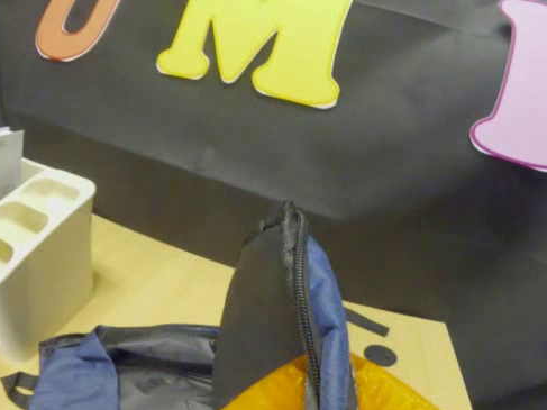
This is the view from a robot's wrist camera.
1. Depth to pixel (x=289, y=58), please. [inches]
21.6 inches
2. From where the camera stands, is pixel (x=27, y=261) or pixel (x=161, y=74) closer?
Pixel (x=27, y=261)
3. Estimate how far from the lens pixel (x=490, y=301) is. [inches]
21.3 inches
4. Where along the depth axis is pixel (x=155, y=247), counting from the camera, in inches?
27.5 inches
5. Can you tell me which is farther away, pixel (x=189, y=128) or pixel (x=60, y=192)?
Pixel (x=189, y=128)
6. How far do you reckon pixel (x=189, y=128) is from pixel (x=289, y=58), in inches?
8.6 inches
